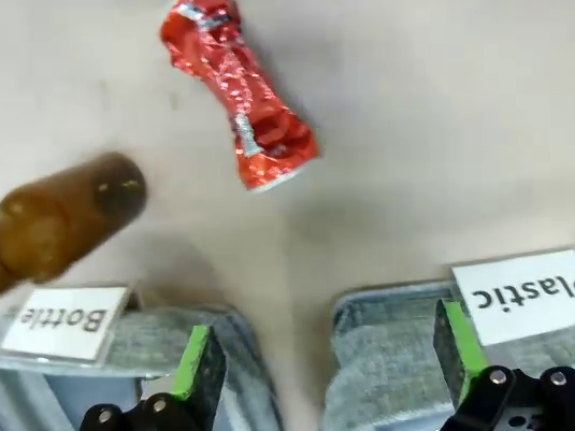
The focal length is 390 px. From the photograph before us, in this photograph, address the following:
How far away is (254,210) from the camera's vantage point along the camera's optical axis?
0.886 feet

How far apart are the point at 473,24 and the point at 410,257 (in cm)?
17.2

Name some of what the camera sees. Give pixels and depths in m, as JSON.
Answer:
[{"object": "red can", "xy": [236, 89], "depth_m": 0.205}]

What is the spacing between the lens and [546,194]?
0.814 feet

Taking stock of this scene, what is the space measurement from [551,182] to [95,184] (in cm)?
31.4

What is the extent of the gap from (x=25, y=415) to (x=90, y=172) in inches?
12.09

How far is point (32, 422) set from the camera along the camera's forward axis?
0.320m

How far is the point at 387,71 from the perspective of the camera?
0.775ft

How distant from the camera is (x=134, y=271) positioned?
292 mm

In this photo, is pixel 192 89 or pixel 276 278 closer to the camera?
pixel 192 89

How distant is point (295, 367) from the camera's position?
307 millimetres

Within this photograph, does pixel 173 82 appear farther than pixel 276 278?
No

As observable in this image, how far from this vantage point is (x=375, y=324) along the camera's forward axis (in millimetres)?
252

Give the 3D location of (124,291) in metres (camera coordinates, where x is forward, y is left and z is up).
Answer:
(0.287, 0.130, -0.060)

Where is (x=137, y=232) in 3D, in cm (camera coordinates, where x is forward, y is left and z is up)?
(28.2, 11.5, -1.3)

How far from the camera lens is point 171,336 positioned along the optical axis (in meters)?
0.248

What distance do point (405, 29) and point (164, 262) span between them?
240 millimetres

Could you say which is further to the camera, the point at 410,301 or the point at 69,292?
the point at 69,292
